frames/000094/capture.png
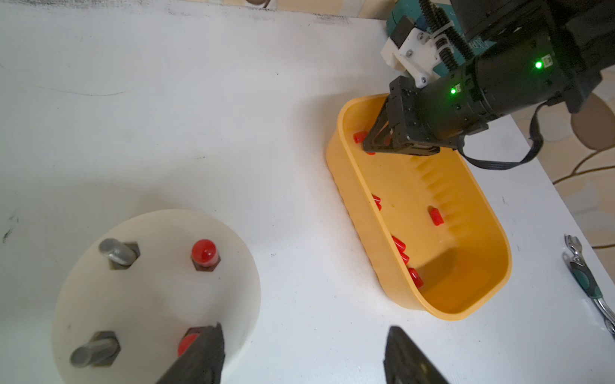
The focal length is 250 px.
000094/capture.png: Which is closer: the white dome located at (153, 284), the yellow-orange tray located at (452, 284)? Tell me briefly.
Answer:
The white dome is closest.
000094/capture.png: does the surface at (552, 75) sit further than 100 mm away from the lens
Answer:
yes
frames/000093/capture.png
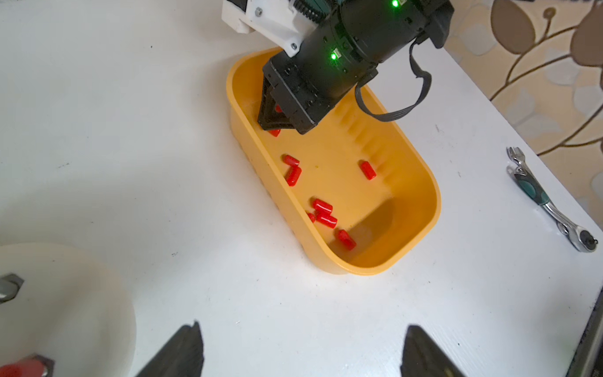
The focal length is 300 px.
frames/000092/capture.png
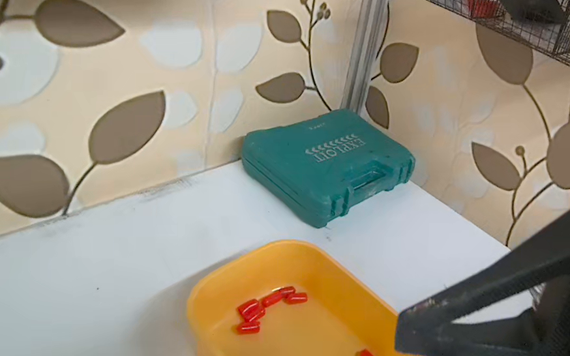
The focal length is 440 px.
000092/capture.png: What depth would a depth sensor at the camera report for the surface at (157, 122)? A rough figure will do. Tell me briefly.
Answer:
Estimated at 666 mm.
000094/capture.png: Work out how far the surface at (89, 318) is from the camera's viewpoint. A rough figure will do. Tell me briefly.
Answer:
It's roughly 116 mm from the lens.
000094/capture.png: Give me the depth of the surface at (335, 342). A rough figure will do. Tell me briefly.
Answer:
Close to 254 mm.
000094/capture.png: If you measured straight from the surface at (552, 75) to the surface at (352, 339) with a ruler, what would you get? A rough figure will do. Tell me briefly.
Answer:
About 274 mm apart.
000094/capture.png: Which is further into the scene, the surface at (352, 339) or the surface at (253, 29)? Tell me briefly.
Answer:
That's the surface at (253, 29).
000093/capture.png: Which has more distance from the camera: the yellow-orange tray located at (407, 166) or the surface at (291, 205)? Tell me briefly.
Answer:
Farther: the yellow-orange tray located at (407, 166)
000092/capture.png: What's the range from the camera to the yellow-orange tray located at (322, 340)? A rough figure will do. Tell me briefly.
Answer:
I'd say 493 mm.
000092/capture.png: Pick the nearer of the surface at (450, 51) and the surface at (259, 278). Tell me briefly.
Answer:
The surface at (259, 278) is the nearer one.
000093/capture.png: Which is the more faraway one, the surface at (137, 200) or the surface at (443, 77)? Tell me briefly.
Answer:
My answer is the surface at (443, 77).
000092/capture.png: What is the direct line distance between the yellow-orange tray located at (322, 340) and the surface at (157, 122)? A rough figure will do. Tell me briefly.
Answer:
Estimated: 361 mm.
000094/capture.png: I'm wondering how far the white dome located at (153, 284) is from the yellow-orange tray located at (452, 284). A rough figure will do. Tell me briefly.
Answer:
Looks like 327 mm.
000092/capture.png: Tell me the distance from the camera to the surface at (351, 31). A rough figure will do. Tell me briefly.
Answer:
Roughly 832 mm.
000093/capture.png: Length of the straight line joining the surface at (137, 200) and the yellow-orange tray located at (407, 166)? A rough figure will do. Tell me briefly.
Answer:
Just about 287 mm.
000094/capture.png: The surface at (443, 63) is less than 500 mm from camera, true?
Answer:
yes
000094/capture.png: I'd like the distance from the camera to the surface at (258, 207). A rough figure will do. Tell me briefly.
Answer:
Roughly 279 mm from the viewpoint.
